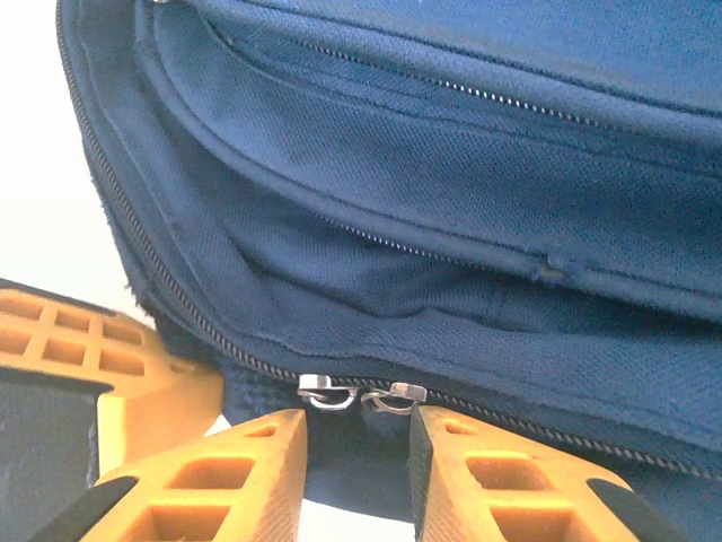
In the end effector's own frame, reaching the zipper at (x=319, y=388) takes a move of 0.009 meters to the left, 0.007 meters up and 0.004 meters forward.
